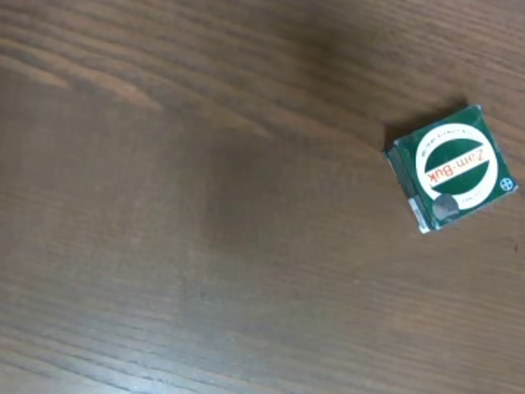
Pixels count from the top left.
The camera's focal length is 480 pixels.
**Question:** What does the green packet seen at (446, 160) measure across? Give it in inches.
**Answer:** I'd estimate 2.5 inches.

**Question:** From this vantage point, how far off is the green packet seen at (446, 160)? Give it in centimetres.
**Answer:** It's roughly 30.6 centimetres from the lens.

